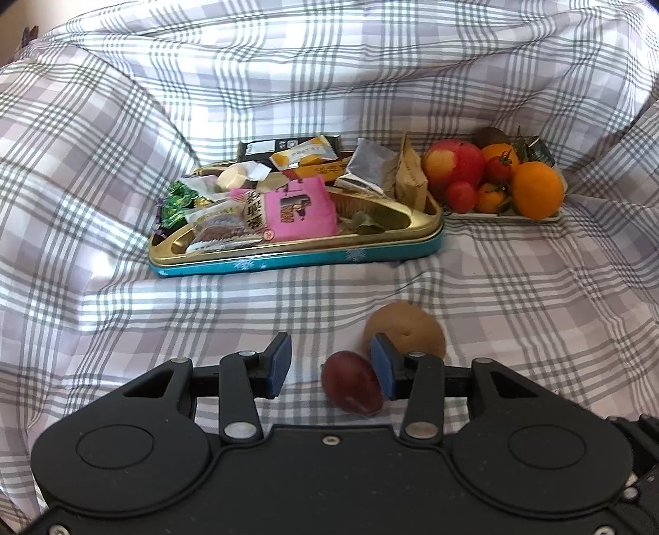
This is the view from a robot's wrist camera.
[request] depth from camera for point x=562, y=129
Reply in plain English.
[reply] From the viewpoint of this photo, point x=562, y=129 is 33.4 cm away.
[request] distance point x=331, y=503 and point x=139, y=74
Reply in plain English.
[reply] The distance of point x=331, y=503 from point x=139, y=74 is about 49.5 cm.
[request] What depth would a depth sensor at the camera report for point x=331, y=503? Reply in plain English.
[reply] As far as I can tell, point x=331, y=503 is 4.1 cm from the camera.
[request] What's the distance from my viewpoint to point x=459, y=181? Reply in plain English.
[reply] Point x=459, y=181 sits 30.2 cm from the camera.
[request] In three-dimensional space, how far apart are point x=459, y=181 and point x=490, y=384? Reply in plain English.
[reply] The vector from point x=459, y=181 to point x=490, y=384 has a length of 27.6 cm.
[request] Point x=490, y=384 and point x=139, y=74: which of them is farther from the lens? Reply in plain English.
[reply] Of point x=490, y=384 and point x=139, y=74, the more distant from the viewpoint is point x=139, y=74.
